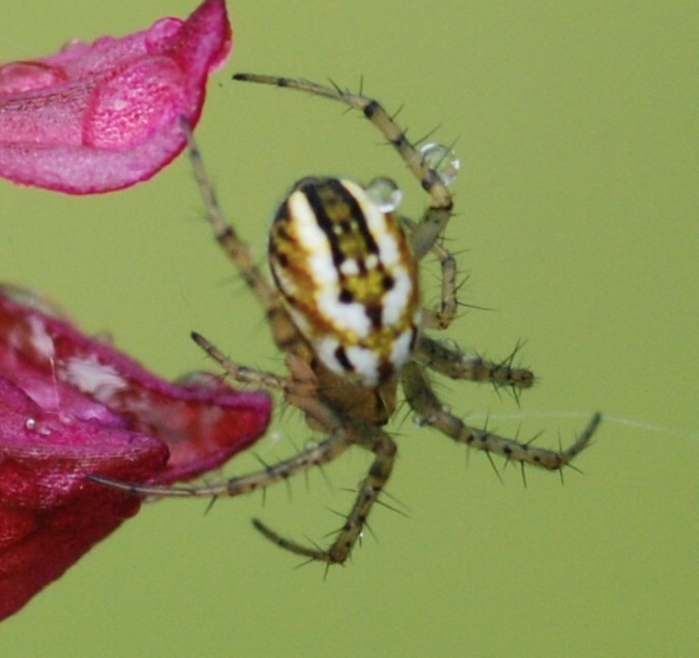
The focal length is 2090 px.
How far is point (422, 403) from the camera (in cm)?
5.7
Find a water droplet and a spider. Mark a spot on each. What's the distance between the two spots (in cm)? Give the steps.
Water droplet: at (441, 162), depth ~ 5.3 cm
Spider: at (356, 325), depth ~ 4.7 cm
Difference across the image ~ 0.5 cm
Depth difference = 5.3 - 4.7 = 0.6 cm
Straight-line distance = sqrt(difference across the image**2 + depth difference**2) = sqrt(0.5**2 + 0.6**2) = 0.8 cm
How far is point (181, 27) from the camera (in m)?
0.040
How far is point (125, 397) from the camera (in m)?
0.041
